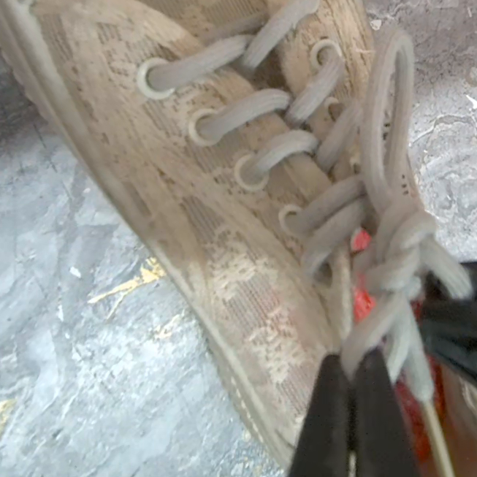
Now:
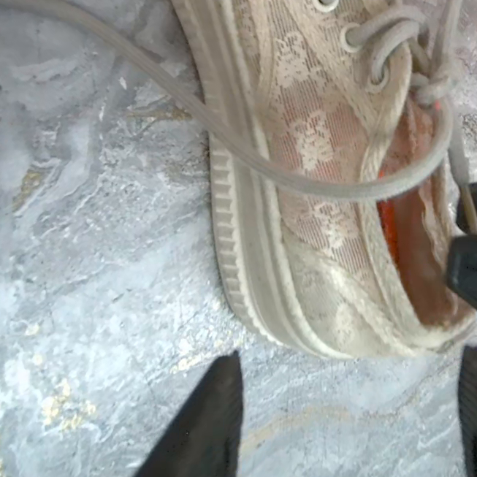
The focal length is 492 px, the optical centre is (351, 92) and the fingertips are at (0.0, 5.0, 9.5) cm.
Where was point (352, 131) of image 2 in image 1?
[319, 329]
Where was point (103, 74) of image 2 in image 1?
[49, 273]
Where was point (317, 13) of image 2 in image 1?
[247, 195]
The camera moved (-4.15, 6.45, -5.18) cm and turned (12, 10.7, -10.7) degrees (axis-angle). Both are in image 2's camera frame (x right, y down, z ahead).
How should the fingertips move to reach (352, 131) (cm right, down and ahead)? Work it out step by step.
Same point in image 1: (319, 329)
Lens distortion: small
With the camera's turn undone = (319, 329) rotated by (-12, -10.7, 10.7) degrees = (150, 464)
Parallax in y = 464 - 131 = 333 px
Pixels from centre = 464 - 92 = 372 px
Depth = (focal length · move down - pixels from centre · move ahead) / parallax = (492 · 6.45 - 372 · (-5.18)) / 333 = (3173.4 - (-1926.96)) / 333 = 5100.36 / 333 = 15.3 cm
Right of the camera = (x - centre x) · depth / focal length = (352 - 351) · 15.3 / 492 = 0.0 cm
Down from the camera = (y - centre y) · depth / focal length = (131 - 92) · 15.3 / 492 = 1.2 cm
From the fingertips = (right, down, depth) - fingertips = (0.0, 1.2, 15.3) - (0.0, 5.0, 9.5) = (0.0, -3.8, 5.8) cm
Would the fingertips close on that exact spot? no
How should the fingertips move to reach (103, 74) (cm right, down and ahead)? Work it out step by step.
Same point in image 1: (49, 273)
Lens distortion: small
With the camera's turn undone = (49, 273) rotated by (-12, -10.7, 10.7) degrees = (-190, 356)
Parallax in x = -190 - 103 = -293 px
Pixels from centre = -190 - 351 = -541 px
Depth = (focal length · move right - pixels from centre · move ahead) / parallax = (492 · (-4.15) - (-541) · (-5.18)) / (-293) = (-2041.8 - 2802.38) / (-293) = -4844.18 / (-293) = 16.5 cm
Right of the camera = (x - centre x) · depth / focal length = (103 - 351) · 16.5 / 492 = -8.3 cm
Down from the camera = (y - centre y) · depth / focal length = (74 - 92) · 16.5 / 492 = -0.6 cm
From the fingertips = (right, down, depth) - fingertips = (-8.3, -0.6, 16.5) - (0.0, 5.0, 9.5) = (-8.3, -5.6, 7.0) cm
Would the fingertips close on that exact spot? no
